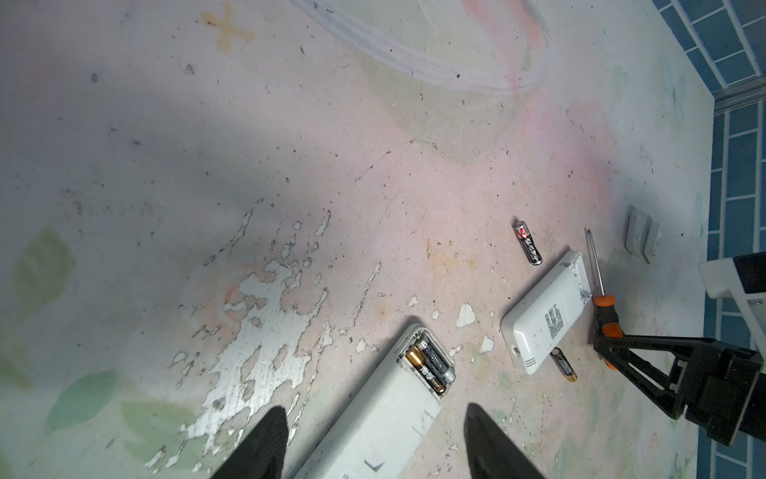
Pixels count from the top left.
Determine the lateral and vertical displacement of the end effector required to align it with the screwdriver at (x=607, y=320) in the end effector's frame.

26.7 cm right, 10.1 cm down

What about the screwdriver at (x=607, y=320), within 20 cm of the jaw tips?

no

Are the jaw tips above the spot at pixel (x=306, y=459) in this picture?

yes

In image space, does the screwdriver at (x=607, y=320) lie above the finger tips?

yes

